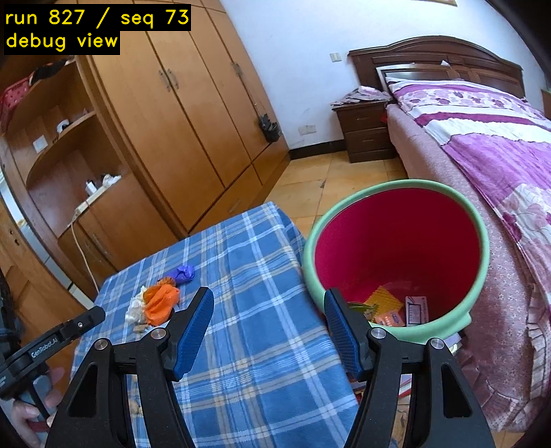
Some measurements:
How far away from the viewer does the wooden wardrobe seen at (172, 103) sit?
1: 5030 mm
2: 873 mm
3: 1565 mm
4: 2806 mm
2: 873 mm

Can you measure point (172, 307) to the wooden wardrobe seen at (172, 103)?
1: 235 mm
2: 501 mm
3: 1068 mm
3: 1068 mm

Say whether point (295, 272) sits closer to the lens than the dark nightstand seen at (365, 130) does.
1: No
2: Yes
2: Yes

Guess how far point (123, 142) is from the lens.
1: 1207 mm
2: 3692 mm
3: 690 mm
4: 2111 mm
3: 690 mm

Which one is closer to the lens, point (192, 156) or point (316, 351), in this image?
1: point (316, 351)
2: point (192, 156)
1: point (316, 351)

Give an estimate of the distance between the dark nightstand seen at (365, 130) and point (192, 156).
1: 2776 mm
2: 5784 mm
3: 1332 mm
3: 1332 mm

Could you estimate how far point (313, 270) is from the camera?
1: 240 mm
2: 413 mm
1: 240 mm

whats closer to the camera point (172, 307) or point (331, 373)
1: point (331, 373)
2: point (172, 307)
1: point (331, 373)

